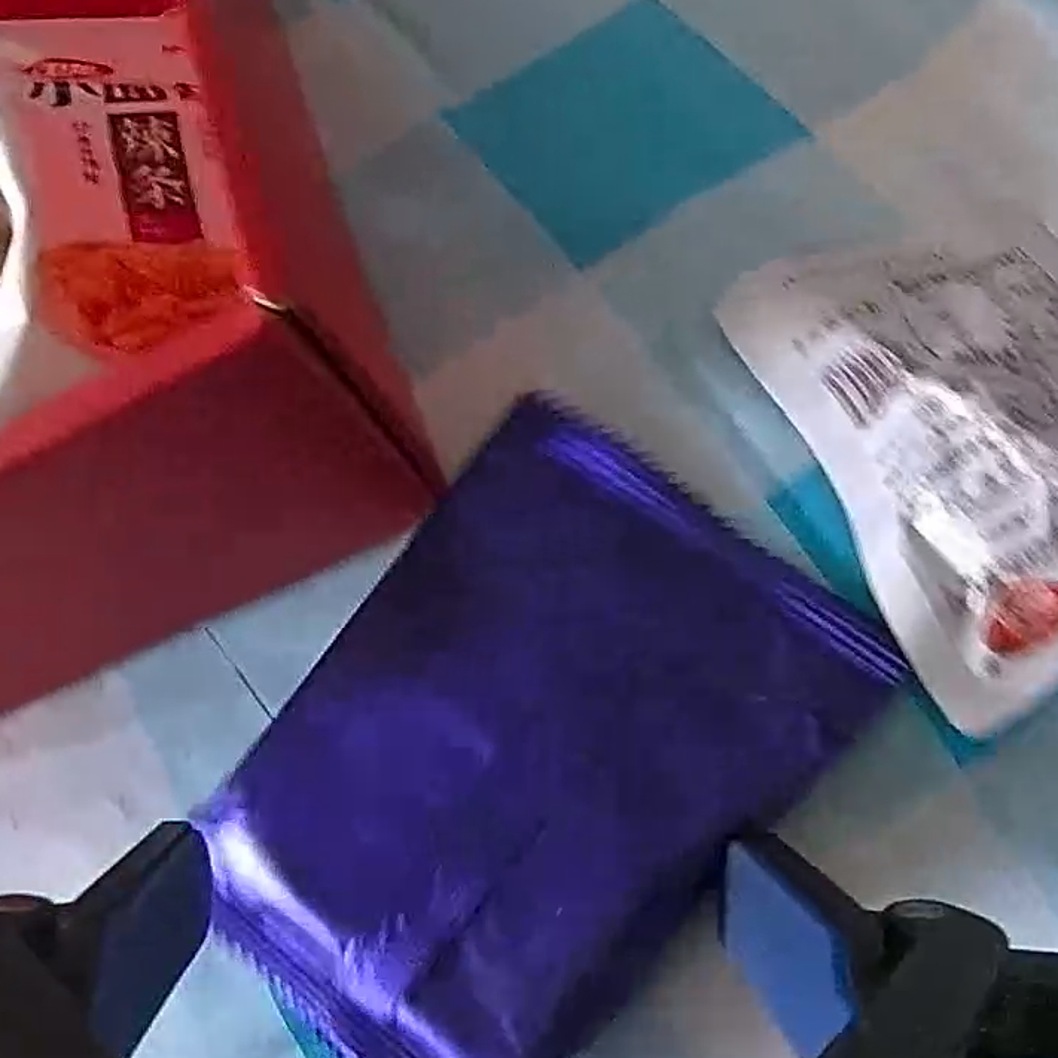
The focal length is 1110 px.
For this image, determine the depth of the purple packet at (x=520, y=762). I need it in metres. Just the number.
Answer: 0.140
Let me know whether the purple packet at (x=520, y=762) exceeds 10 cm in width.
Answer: No
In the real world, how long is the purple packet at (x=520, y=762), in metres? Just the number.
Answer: 0.087
